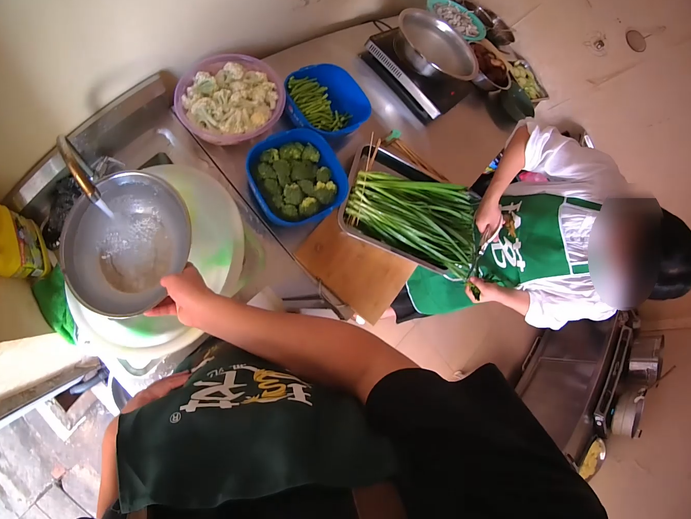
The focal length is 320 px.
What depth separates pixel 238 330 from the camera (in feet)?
1.267

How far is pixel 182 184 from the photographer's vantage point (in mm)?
652

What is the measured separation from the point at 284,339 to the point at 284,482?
0.216 metres

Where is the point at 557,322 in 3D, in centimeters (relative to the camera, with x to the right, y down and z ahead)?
(63.6, 18.4, 78.0)

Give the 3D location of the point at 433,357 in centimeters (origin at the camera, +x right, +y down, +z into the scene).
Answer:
(55.1, 60.4, 184.3)

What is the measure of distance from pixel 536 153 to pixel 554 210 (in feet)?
0.506

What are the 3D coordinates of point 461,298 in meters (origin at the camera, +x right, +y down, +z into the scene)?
(0.489, 0.160, 1.269)

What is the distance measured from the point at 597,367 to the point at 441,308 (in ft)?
4.777

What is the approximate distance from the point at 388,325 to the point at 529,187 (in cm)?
117.5

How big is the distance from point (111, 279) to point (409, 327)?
5.131 feet

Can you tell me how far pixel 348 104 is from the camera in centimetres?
76.9

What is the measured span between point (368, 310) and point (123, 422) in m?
0.620

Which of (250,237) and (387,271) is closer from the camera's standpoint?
(250,237)

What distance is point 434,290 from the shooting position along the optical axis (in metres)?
1.286

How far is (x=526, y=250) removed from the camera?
74.3cm

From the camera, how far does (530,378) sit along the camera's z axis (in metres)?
2.196

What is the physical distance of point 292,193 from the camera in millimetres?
673

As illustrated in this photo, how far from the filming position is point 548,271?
718 mm

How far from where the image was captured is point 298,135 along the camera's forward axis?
0.686 metres
